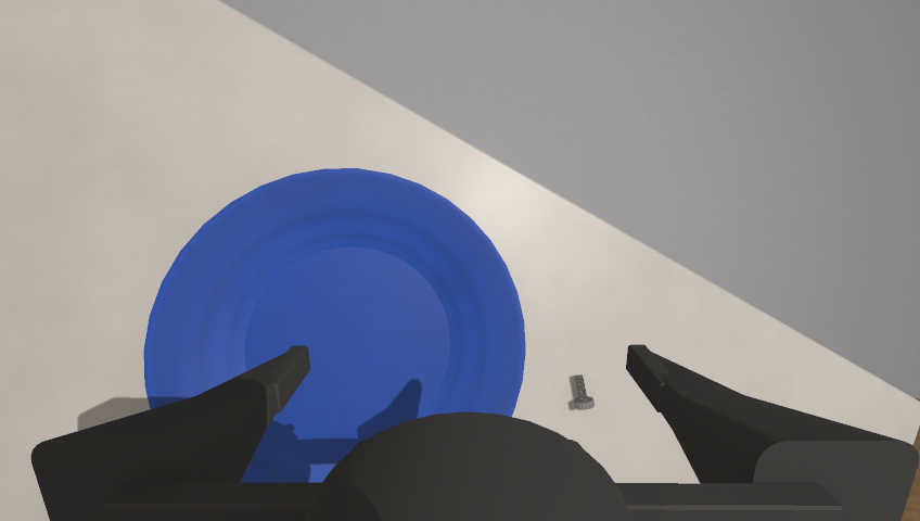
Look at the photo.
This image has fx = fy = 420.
Using the camera on the wrist, should the hand be nudged up or down to point right at the bolt at [583, 397]?

down

In the wrist camera's image, what's the vertical gap between the spot at [414, 389] and the gripper's pointing direction? Use inches.

down 3.8 in

Looking down the gripper's axis, how far ahead of the tips is the spot at [414, 389]? Use inches.

approximately 5.3 in

